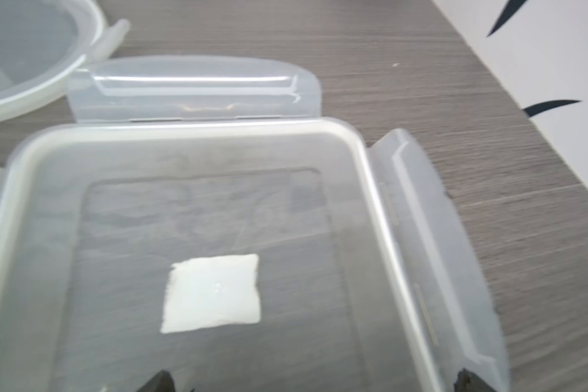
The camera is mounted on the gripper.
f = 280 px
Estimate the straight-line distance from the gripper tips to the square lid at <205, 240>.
approx. 8.4 cm

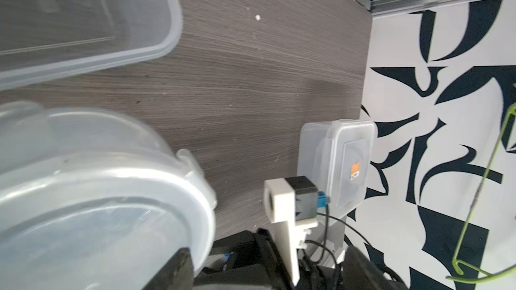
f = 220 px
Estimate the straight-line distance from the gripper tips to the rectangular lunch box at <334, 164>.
approx. 29.9 cm

